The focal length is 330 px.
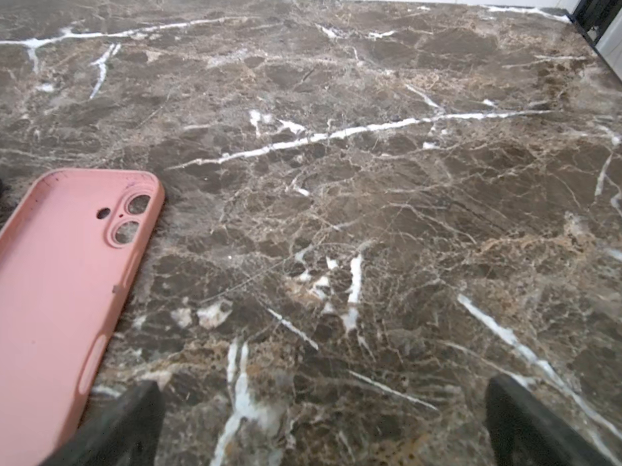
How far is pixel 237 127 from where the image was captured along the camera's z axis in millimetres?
233

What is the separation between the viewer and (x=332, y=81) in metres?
0.260

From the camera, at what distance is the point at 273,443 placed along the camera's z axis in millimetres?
143

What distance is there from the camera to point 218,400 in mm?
151

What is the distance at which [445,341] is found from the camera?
161 millimetres

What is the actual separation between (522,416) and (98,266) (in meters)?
0.188

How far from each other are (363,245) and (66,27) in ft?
1.076

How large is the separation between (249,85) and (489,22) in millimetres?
246

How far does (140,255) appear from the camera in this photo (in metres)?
0.182

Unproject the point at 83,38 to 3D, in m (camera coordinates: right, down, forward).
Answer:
(-0.200, -0.161, 0.289)

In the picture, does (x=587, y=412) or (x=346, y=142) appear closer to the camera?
(x=587, y=412)

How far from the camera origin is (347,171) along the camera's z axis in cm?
21.3

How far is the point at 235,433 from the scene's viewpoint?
145 mm

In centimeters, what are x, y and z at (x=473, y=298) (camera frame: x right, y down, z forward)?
(8.4, 3.1, 17.1)

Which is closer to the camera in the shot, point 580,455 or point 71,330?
point 580,455

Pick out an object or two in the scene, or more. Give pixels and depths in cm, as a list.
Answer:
- pink case (17, 322): 16.4 cm

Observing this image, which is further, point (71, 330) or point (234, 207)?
point (234, 207)

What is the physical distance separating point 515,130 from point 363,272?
0.160 meters
